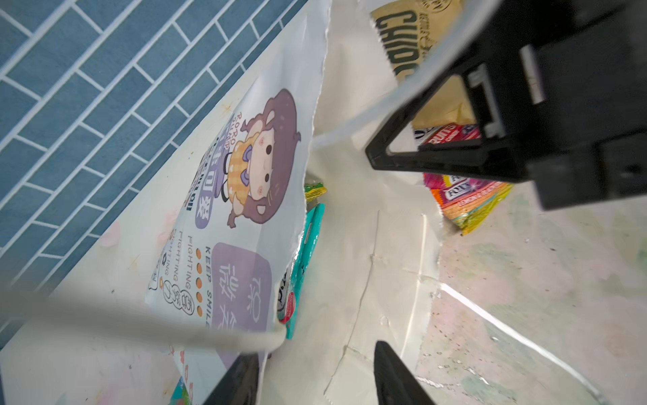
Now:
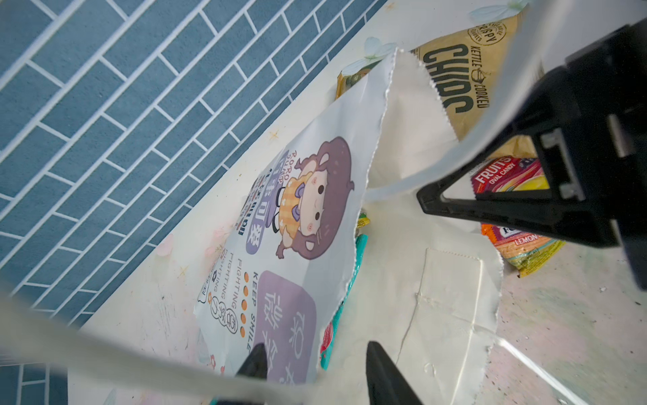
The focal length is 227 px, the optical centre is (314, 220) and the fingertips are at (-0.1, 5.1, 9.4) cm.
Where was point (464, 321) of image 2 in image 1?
[412, 273]
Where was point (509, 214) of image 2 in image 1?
[445, 160]
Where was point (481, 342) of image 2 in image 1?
[426, 289]
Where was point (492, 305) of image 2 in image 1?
[434, 255]
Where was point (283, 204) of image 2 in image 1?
[231, 171]
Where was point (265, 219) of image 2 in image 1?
[213, 190]
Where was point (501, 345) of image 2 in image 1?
[446, 294]
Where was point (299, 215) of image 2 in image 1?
[249, 180]
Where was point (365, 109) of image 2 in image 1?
[306, 54]
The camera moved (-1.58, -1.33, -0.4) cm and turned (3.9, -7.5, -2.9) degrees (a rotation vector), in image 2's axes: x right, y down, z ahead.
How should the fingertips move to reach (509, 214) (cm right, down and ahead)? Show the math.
Match in image 1: (445, 160)
Lens distortion: small, but non-square pixels can throw off triangulation
Estimated depth ≈ 11.1 cm
Right of the camera = (x − centre x) × depth ÷ focal length = (509 − 314) × 11.1 ÷ 227 = 9.5 cm
Down from the camera = (y − centre y) × depth ÷ focal length = (214 − 220) × 11.1 ÷ 227 = -0.3 cm
Offset = (right, down, depth) − fingertips = (9.5, -0.3, 11.1) − (-0.1, 5.1, 9.4) = (9.6, -5.4, 1.7) cm
Between the fingers? no
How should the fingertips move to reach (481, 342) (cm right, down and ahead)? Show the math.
Match in image 1: (426, 289)
Lens distortion: small, but non-square pixels can throw off triangulation
Estimated depth ≈ 15.4 cm
Right of the camera ≈ 11.4 cm
Down from the camera ≈ 7.7 cm
Offset = (right, down, depth) − fingertips = (11.4, 7.7, 15.4) − (-0.1, 5.1, 9.4) = (11.5, 2.6, 6.0) cm
Between the fingers? no
